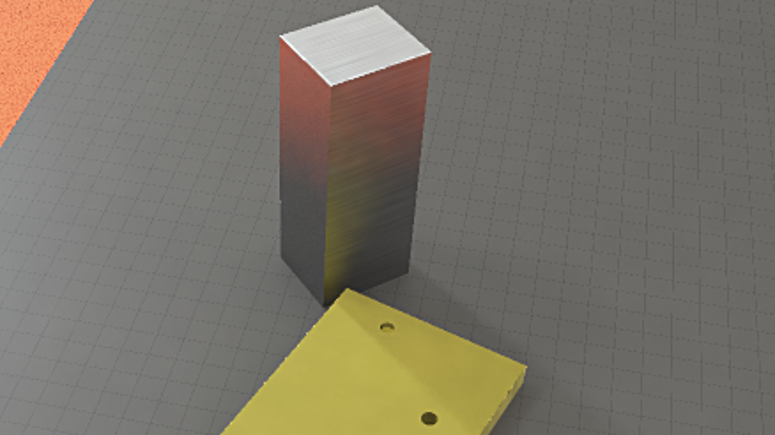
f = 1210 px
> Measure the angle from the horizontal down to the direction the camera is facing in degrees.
Around 41°.
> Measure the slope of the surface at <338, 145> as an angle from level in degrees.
Around 90°.
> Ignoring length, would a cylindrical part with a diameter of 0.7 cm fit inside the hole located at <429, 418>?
Yes.
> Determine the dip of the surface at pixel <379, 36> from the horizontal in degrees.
Around 0°.
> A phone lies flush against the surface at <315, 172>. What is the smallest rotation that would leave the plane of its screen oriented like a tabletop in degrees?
Around 90°.
